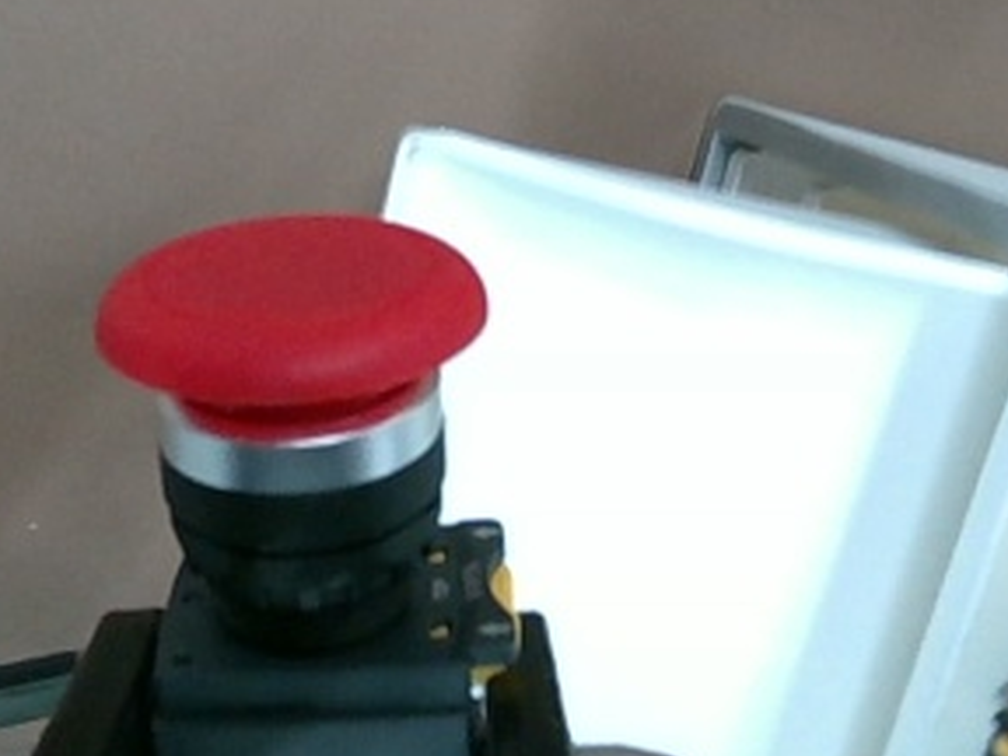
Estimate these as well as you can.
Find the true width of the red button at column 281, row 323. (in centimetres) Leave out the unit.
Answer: 3.9
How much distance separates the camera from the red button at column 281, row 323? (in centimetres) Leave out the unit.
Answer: 13.1
